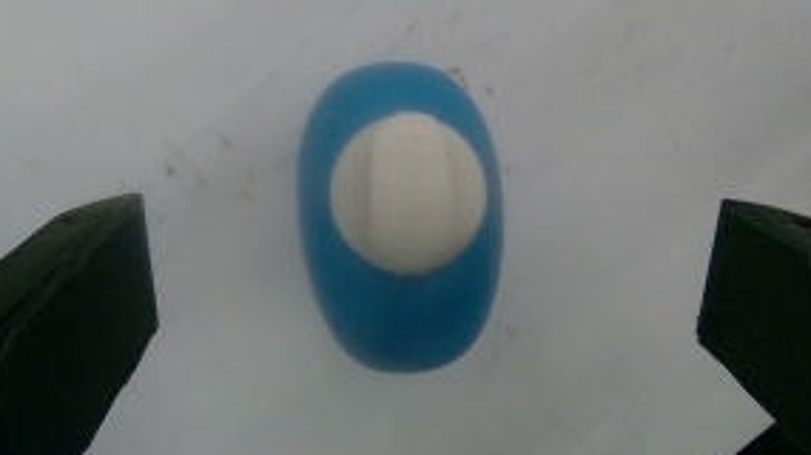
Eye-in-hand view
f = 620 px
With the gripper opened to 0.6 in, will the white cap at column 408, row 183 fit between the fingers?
No
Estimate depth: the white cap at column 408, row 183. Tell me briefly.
Somewhere near 4.7 in.
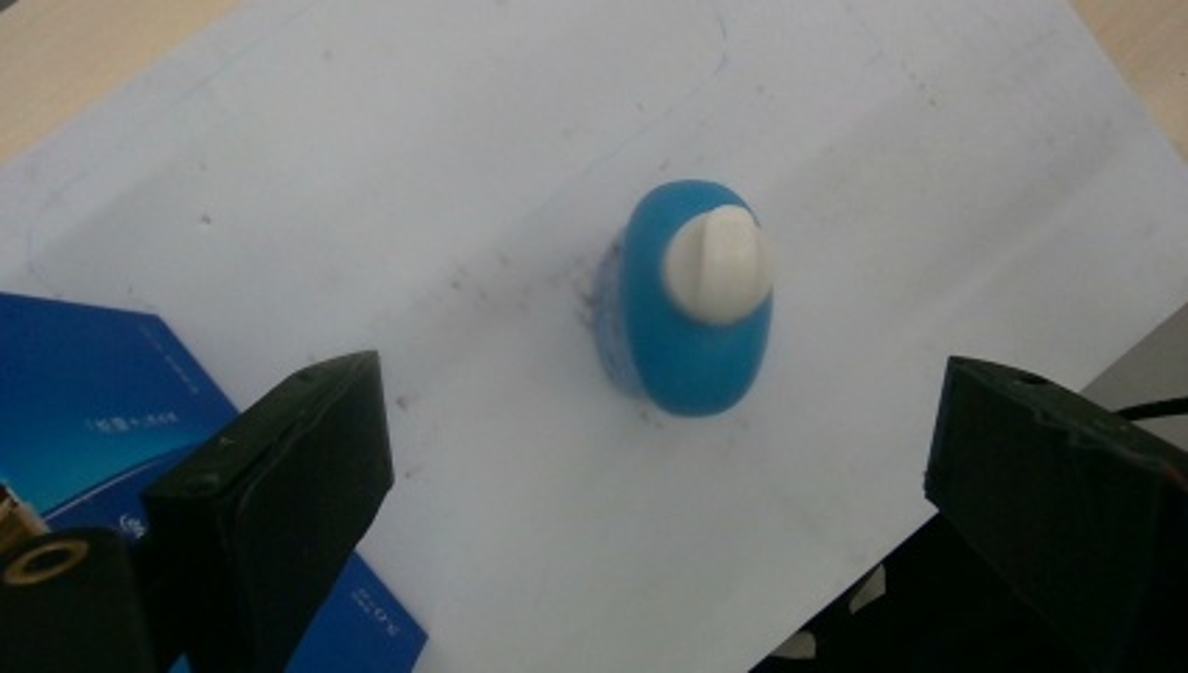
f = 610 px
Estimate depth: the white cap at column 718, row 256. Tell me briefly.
Somewhere near 6.7 in.
